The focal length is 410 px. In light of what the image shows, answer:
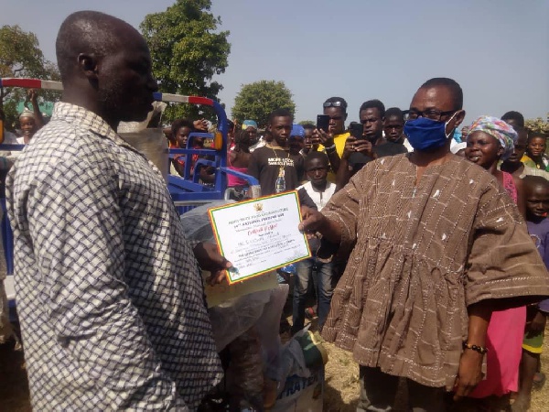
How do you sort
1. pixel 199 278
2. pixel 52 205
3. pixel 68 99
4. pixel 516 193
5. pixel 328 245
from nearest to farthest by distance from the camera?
pixel 52 205, pixel 68 99, pixel 199 278, pixel 328 245, pixel 516 193

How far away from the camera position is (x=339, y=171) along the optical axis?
3.98m

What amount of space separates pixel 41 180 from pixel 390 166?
159 centimetres

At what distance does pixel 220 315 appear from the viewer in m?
1.89

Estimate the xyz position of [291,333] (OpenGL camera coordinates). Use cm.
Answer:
(17, -129, -420)

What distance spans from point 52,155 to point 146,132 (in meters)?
1.57

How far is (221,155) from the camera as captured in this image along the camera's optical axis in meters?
4.07

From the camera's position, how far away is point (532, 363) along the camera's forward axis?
10.5 feet

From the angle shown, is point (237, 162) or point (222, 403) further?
point (237, 162)

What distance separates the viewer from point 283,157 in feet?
15.8

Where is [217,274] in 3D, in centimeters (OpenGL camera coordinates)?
(-24, -28, -172)

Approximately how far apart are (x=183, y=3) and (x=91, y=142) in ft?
78.9

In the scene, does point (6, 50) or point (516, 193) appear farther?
point (6, 50)

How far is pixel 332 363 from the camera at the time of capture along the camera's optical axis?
3.73m

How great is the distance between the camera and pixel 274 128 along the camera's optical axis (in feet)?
15.9

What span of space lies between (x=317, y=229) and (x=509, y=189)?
1908mm

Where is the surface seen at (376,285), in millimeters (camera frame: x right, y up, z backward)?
(468, -363, -1900)

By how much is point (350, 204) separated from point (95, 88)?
4.59 feet

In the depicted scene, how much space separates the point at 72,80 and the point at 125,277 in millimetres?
582

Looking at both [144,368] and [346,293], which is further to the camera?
[346,293]

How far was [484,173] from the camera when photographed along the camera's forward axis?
1.83 meters

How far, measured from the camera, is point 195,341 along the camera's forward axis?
1345 millimetres

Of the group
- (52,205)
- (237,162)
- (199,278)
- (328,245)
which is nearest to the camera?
(52,205)
